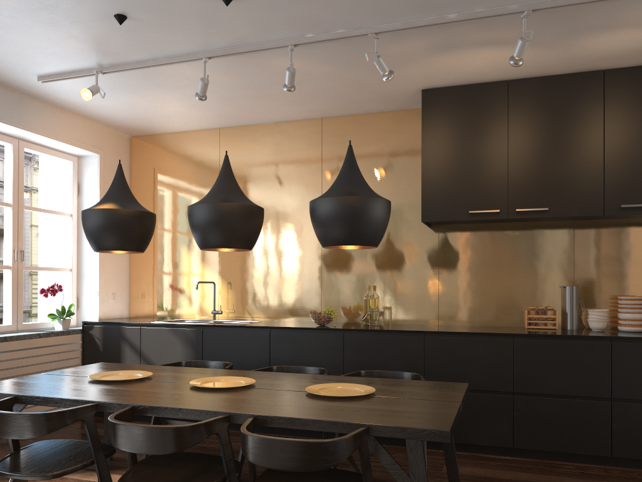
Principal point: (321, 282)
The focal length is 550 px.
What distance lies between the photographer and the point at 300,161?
523 centimetres

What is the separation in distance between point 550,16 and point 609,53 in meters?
0.78

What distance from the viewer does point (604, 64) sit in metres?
3.92

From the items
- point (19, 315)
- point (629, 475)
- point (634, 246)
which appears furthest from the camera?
point (19, 315)

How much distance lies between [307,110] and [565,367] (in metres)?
3.01

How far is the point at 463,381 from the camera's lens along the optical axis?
405cm

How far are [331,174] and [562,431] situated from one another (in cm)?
287

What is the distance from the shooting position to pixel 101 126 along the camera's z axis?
214 inches

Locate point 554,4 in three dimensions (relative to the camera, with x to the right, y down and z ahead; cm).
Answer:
(128, -152, 303)

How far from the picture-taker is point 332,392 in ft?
9.19

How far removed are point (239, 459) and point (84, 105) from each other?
3.35m

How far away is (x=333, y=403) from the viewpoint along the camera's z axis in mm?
2551

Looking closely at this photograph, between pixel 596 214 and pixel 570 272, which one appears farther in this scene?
pixel 570 272

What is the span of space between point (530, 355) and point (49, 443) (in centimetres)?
307

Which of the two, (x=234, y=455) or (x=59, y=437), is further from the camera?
(x=59, y=437)

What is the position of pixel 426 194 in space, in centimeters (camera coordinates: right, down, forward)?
(83, -70, 438)

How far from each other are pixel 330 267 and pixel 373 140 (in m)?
1.21

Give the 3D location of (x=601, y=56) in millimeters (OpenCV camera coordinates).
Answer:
(1915, -1540, 3784)

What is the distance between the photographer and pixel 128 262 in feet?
19.1

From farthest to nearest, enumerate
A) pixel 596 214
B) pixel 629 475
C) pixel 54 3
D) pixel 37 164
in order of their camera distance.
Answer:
pixel 37 164, pixel 596 214, pixel 629 475, pixel 54 3

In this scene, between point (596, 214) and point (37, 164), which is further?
point (37, 164)

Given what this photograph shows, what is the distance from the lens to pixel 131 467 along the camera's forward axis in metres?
2.49

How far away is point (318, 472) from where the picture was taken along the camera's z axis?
2403 mm
